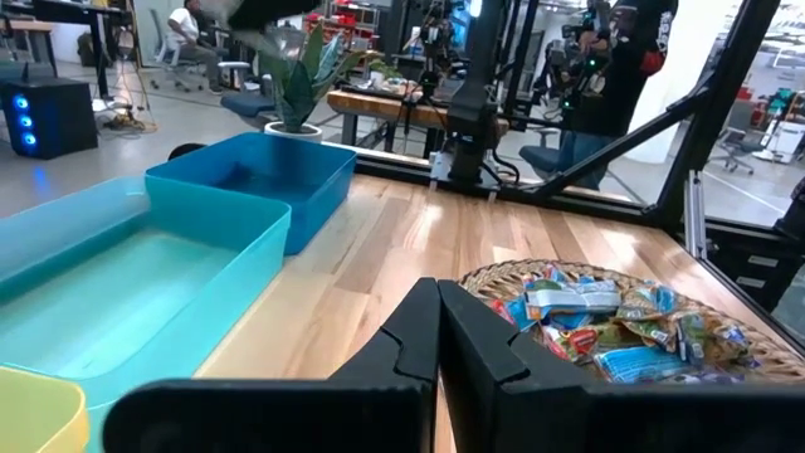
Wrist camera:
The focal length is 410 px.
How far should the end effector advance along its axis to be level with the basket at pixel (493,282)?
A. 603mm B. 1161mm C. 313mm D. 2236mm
C
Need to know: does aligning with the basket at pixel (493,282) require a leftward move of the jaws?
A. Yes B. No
B
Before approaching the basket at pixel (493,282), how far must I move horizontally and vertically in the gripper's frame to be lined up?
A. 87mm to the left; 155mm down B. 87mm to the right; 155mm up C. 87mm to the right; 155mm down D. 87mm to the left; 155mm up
C
